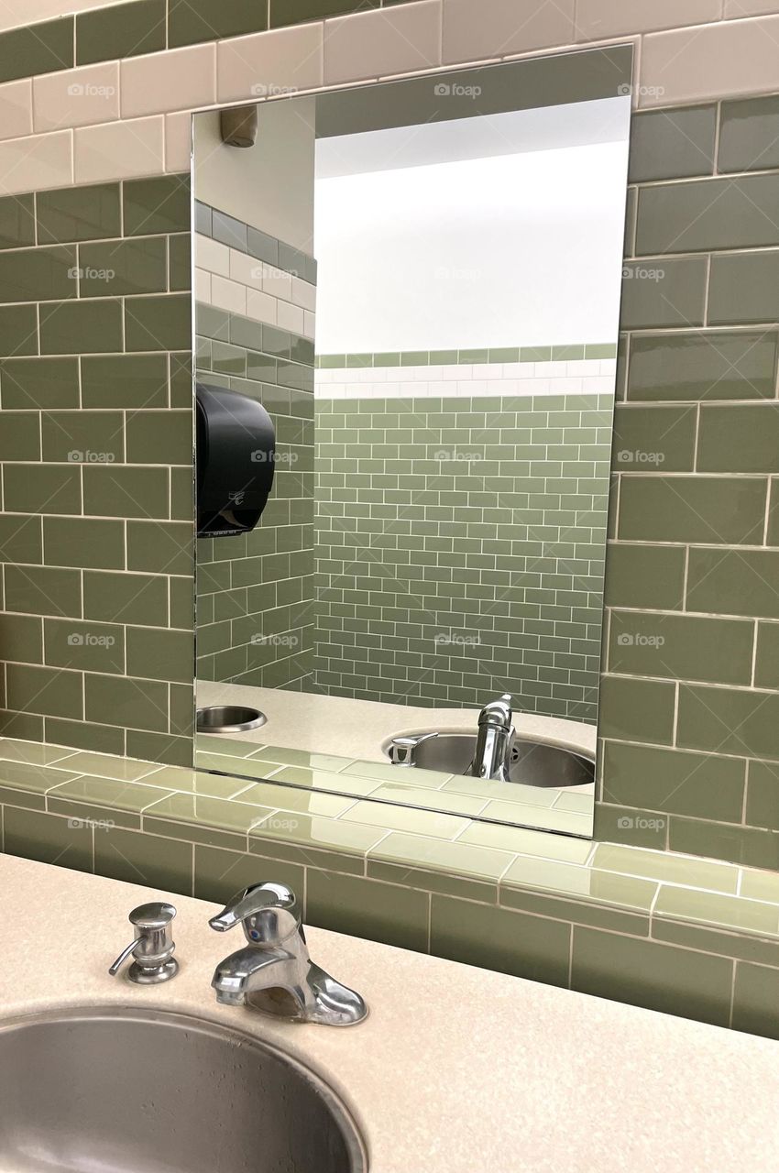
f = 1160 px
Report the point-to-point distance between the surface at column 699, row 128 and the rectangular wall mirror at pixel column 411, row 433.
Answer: 48 cm.
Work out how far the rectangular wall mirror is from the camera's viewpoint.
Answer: 146 cm.
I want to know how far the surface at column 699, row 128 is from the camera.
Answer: 126 cm.
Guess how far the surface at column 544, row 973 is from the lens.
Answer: 128 cm.
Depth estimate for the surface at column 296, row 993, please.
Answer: 118 cm.
